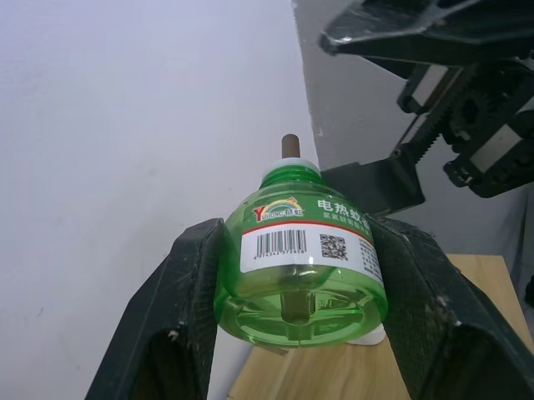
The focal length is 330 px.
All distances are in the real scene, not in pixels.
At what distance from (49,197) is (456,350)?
236mm

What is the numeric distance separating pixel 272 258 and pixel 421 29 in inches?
2.59

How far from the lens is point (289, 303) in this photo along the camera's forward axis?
73mm

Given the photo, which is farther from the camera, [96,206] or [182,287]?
[96,206]

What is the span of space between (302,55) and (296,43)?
27mm

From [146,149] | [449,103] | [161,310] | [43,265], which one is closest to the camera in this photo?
[161,310]

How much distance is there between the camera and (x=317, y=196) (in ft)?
0.27

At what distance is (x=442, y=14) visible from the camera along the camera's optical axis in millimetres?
80

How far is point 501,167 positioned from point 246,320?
0.347 ft

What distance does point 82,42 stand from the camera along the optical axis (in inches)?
9.58

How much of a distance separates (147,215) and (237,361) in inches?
8.08

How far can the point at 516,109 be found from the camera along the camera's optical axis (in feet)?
0.35

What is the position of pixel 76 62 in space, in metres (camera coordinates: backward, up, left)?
(-0.238, 0.101, 0.139)

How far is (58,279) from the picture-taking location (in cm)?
21.2

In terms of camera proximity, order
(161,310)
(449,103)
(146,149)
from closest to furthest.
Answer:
(161,310) < (449,103) < (146,149)

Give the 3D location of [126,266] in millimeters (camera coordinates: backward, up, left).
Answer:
(-257, -53, 110)

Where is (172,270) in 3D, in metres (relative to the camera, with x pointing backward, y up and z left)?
(-0.069, -0.015, 0.020)

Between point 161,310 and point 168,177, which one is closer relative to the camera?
point 161,310

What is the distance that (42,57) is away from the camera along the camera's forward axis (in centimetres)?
21.7

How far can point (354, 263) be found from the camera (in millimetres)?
72

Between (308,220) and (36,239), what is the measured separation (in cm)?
20.1

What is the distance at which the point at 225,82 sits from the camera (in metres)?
0.41

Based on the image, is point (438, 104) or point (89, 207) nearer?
point (438, 104)
